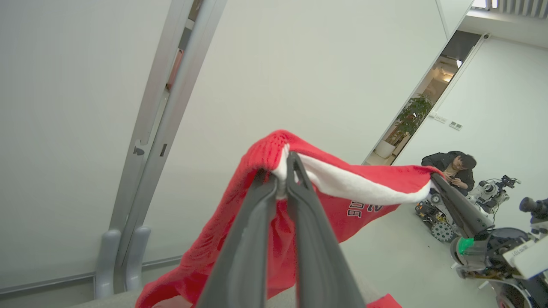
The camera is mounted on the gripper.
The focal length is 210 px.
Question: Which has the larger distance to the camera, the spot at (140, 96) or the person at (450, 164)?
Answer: the person at (450, 164)

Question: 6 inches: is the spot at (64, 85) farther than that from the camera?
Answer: yes

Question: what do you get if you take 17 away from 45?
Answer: 45 minus 17 is 28.

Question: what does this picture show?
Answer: a gripper is holding up a piece of red and white cloth in a room with pale walls, with someone in dark clothes in the background.

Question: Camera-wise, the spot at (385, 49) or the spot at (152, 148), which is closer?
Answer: the spot at (152, 148)

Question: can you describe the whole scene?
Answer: the view is tilted, and dark gripper fingers in the middle are pinching a red fabric item with white trim, which is also stretched out toward another dark arm on the right. behind it are large pale panels with a metal frame. on the right there's a person in dark clothes near some robotic-looking equipment, and a green plant can be seen through an opening.

